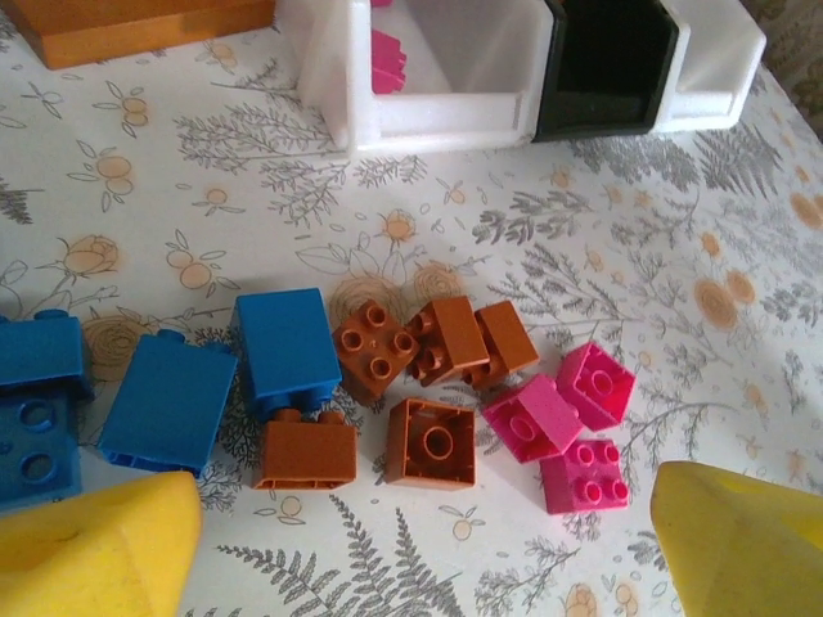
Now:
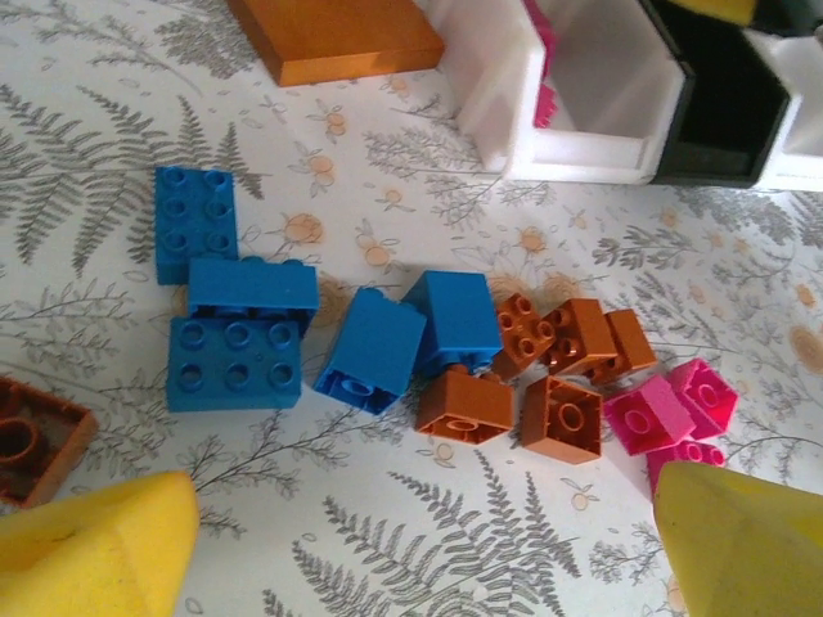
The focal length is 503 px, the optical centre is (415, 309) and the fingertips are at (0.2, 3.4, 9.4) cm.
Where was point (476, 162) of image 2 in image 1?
[325, 139]
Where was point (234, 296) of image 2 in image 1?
out of view
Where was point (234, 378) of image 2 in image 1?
out of view
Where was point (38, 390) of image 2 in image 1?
out of view
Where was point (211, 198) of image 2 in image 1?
out of view
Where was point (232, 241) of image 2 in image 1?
out of view
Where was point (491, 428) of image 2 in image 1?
[332, 482]
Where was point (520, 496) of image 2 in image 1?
[388, 540]
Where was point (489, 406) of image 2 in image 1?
[324, 458]
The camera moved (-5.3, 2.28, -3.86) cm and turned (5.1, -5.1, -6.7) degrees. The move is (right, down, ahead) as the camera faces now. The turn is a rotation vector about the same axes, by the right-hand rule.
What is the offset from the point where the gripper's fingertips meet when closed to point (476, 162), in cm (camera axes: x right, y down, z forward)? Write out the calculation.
Same point in image 1: (325, 139)
Lens distortion: small
Without the rotation = (325, 139) rotated by (-5.1, 5.1, 6.7) degrees = (389, 183)
Shift in x = 389 − 476 = -87 px
Pixels from centre = 389 − 415 = -26 px
Depth = (focal length × move right − pixels from centre × move ahead) / shift = (503 × (-5.3) − (-26) × (-3.86)) / (-87) = (-2665.9 − 100.36) / (-87) = -2766.26 / (-87) = 31.8 cm
Right of the camera = (x − centre x) × depth / focal length = (476 − 415) × 31.8 / 503 = 3.9 cm
Down from the camera = (y − centre y) × depth / focal length = (162 − 309) × 31.8 / 503 = -9.3 cm
From the fingertips = (right, down, depth) − fingertips = (3.9, -9.3, 31.8) − (0.2, 3.4, 9.4) = (3.7, -12.7, 22.4) cm
Between the fingers? no
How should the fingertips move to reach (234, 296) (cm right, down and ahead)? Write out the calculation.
Same point in image 1: out of view, so can't triangulate
Estimated depth ≈ 18.7 cm
Right of the camera = (x − centre x) × depth / focal length = (234 − 415) × 18.7 / 503 = -6.7 cm
Down from the camera = (y − centre y) × depth / focal length = (296 − 309) × 18.7 / 503 = -0.5 cm
From the fingertips = (right, down, depth) − fingertips = (-6.7, -0.5, 18.7) − (0.2, 3.4, 9.4) = (-6.9, -3.9, 9.3) cm
Between the fingers? no
